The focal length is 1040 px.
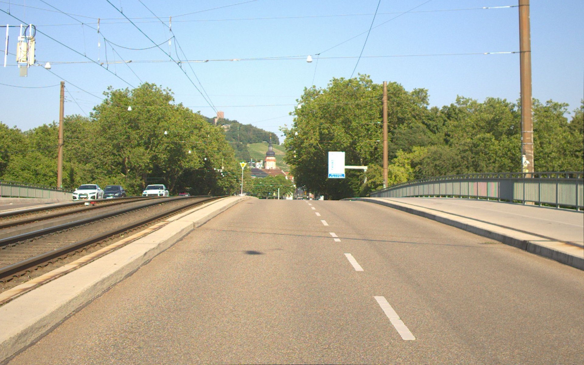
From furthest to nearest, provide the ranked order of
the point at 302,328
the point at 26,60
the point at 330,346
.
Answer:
the point at 26,60 → the point at 302,328 → the point at 330,346

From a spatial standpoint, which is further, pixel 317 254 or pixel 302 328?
pixel 317 254

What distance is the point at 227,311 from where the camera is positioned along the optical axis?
35.5ft

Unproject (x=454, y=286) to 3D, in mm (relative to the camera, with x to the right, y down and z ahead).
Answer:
(2080, 1346, 13172)

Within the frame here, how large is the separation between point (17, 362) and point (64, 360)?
1.18 feet

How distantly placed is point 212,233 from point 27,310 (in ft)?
42.3

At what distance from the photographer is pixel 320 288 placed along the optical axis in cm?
1286

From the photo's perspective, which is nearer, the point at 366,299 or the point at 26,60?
the point at 366,299

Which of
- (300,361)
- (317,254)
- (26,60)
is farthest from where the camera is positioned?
(26,60)

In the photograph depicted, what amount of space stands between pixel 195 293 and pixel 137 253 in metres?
3.60

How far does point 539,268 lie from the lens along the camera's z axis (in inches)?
612

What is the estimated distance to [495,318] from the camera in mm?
10457

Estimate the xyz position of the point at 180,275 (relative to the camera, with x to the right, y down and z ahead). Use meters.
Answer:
(-1.51, 1.32, 14.38)

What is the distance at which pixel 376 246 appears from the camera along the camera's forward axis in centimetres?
1947

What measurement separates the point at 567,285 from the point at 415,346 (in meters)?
5.27

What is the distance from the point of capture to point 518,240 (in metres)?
20.2

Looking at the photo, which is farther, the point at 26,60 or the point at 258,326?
the point at 26,60

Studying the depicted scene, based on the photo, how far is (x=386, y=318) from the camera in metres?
10.3

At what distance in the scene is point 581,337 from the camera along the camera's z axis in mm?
9265

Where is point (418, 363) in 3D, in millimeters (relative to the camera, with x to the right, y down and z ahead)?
(997, 1423, 8096)

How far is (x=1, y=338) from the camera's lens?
815cm

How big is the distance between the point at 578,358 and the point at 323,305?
12.0 ft

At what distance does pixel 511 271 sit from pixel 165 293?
5.42m
